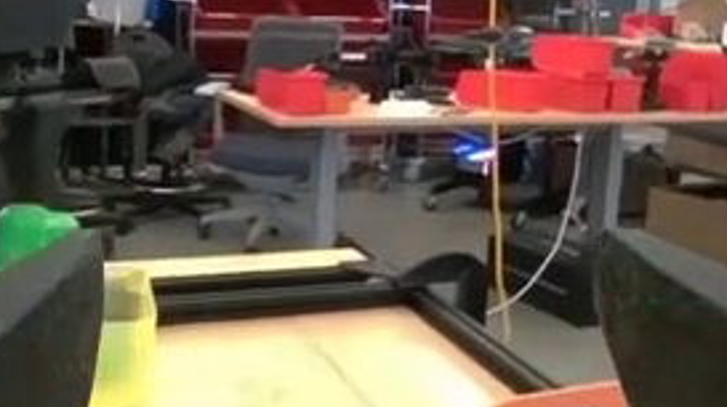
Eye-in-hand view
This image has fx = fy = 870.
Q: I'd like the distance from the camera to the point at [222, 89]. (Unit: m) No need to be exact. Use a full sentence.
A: From the viewpoint of this photo, the point at [222, 89] is 2.88 m away.
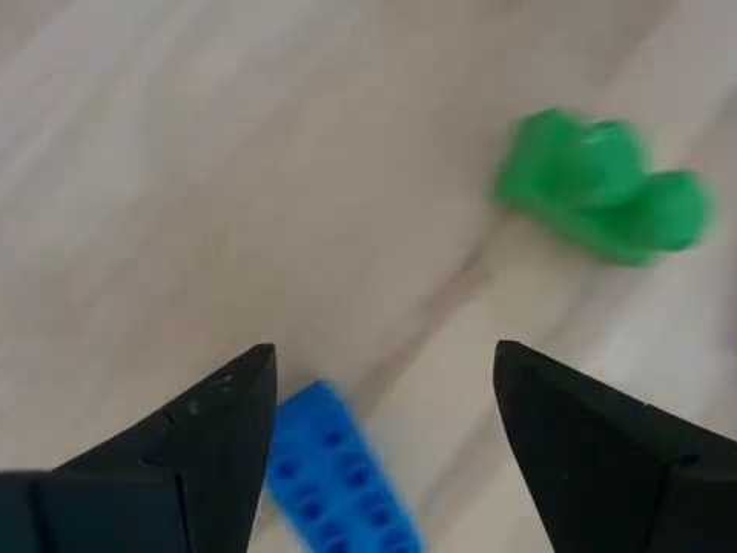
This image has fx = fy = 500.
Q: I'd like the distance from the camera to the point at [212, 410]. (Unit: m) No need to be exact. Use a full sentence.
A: From the viewpoint of this photo, the point at [212, 410] is 0.07 m away.
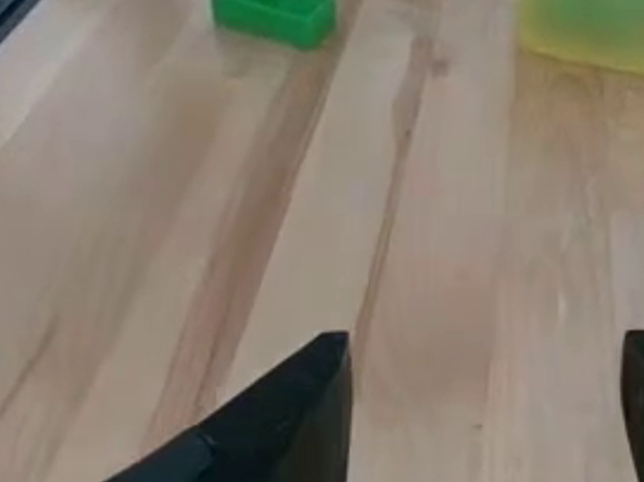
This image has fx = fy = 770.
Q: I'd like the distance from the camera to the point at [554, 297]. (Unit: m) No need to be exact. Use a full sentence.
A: From the viewpoint of this photo, the point at [554, 297] is 0.29 m away.
